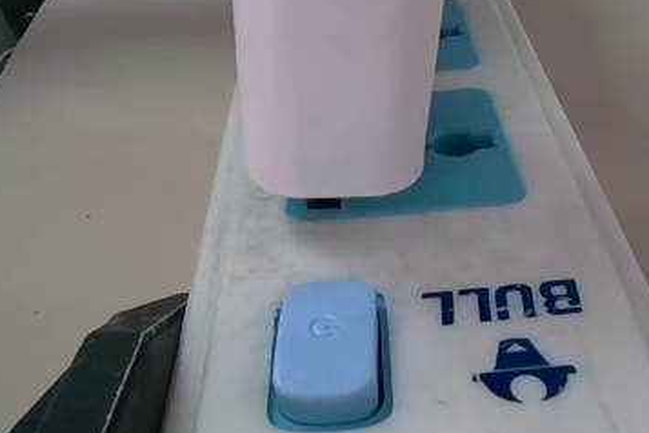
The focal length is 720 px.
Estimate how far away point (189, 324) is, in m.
0.082
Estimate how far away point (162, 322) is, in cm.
8.3
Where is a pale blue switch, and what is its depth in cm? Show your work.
Pixel: (326, 362)
Edge pixels: (273, 352), (379, 352)
Span in pixels = 379 − 273 = 106 px
True span ≈ 1.1 cm
Distance = focal length × true span / span in pixels = 720 × 1.1 / 106 = 7.5 cm
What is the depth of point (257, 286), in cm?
8.4
